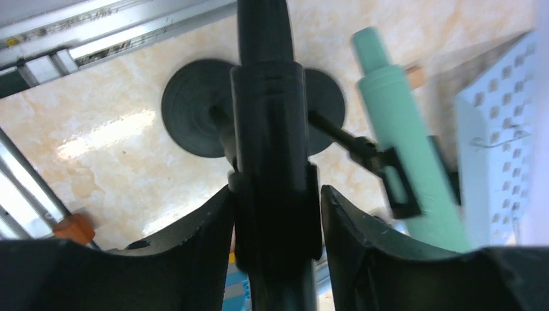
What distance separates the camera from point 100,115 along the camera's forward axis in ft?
0.950

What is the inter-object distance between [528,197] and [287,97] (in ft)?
2.367

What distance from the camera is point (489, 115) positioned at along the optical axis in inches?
15.85

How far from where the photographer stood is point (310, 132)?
358 millimetres

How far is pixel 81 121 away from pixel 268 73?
10.40 inches

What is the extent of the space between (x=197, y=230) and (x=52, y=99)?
283 mm

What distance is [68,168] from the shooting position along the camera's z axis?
0.296 m

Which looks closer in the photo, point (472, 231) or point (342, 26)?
point (342, 26)

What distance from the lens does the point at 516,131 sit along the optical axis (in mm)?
475

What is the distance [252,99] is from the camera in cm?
11.5

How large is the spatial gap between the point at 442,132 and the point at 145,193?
0.448 meters

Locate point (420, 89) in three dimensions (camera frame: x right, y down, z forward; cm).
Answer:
(20.8, -9.8, 40.9)

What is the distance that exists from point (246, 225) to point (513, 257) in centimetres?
9.9

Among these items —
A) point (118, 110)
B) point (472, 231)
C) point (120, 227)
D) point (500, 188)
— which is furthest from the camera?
point (500, 188)

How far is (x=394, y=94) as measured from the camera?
0.592 feet

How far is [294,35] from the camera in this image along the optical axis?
326 mm

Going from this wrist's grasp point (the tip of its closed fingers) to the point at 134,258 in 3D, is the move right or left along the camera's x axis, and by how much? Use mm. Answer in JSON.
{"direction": "left", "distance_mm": 23}

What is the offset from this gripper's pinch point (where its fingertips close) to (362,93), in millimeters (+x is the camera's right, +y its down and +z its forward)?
(58, -62, 45)

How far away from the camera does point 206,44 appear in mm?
300

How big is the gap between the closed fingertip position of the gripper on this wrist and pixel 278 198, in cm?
3.3

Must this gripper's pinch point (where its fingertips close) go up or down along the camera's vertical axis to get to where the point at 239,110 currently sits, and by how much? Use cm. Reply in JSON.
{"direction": "up", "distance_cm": 3.9}

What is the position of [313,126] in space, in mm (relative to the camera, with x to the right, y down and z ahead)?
(40, -35, 328)

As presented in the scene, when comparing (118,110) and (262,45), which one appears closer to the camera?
(262,45)

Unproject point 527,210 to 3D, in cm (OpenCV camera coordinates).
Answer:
(54.4, 12.0, 60.6)

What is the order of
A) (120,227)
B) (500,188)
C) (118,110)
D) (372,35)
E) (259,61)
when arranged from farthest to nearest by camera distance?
(500,188), (120,227), (118,110), (372,35), (259,61)

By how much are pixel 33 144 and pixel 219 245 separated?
0.955 feet

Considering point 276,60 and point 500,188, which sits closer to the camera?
point 276,60
